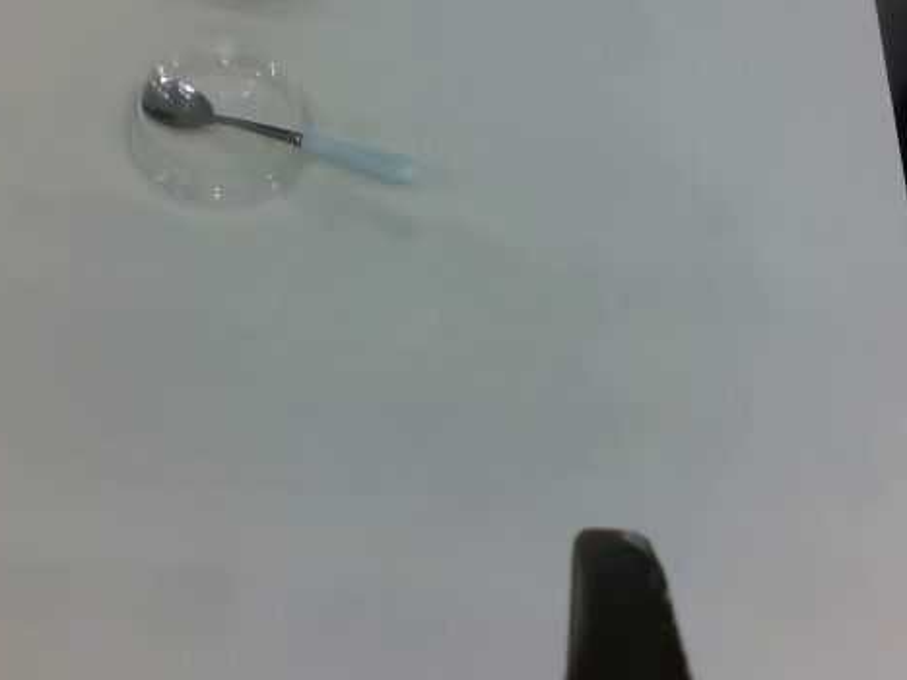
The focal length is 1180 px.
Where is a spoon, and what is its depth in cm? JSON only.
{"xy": [171, 102], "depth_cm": 55.6}
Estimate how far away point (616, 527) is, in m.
0.48
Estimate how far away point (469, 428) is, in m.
0.50
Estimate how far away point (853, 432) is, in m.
0.52
